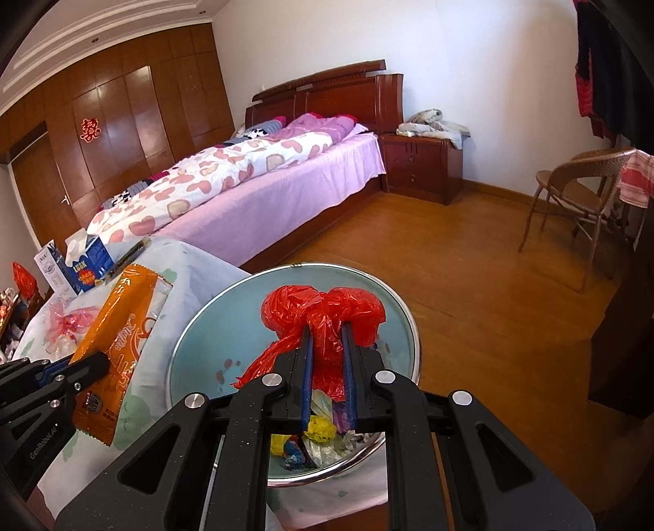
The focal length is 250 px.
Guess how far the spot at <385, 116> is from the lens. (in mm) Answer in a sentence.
The range from the camera to the spot at <385, 116> is 1586 millimetres.
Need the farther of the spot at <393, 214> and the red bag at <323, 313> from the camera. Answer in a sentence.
When the spot at <393, 214> and the red bag at <323, 313> are compared by camera distance, the farther is the spot at <393, 214>.
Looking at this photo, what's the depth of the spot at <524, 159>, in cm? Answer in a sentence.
The distance between the lens and the spot at <524, 159> is 126.3 centimetres.
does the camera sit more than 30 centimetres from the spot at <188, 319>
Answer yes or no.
No.
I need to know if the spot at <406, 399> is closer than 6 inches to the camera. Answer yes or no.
Yes.
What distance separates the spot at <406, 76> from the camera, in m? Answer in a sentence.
The distance between the lens and the spot at <406, 76> is 1.472 metres.
